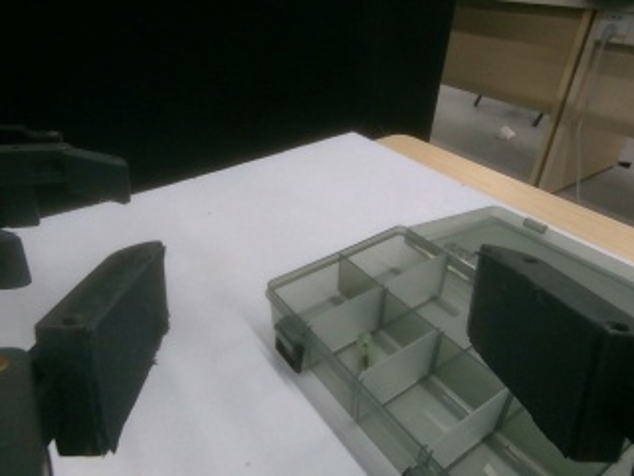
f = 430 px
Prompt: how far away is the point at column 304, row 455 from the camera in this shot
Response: 24.1 centimeters

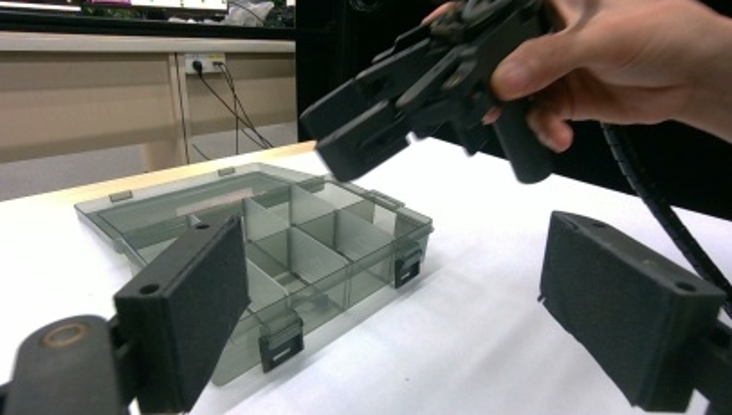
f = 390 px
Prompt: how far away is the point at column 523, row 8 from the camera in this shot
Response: 17.8 centimeters

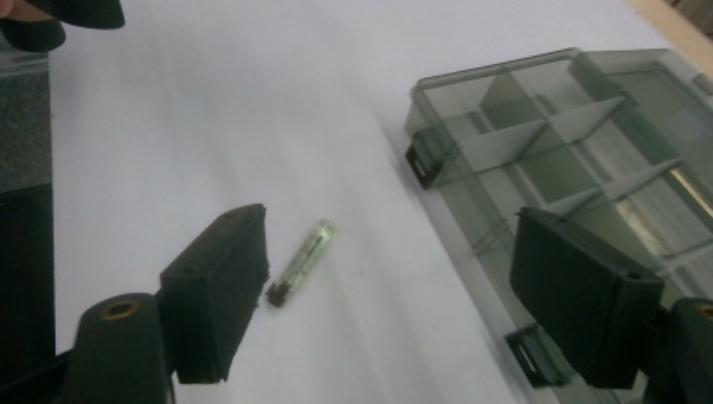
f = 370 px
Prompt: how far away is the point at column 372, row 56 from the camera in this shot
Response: 28.2 centimeters

